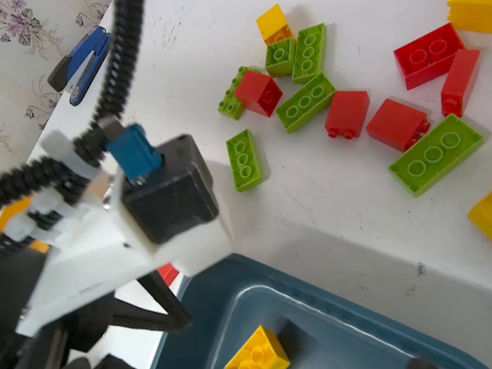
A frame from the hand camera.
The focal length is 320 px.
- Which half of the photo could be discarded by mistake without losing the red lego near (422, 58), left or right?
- Left
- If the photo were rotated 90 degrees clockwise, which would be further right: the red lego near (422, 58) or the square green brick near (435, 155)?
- The red lego
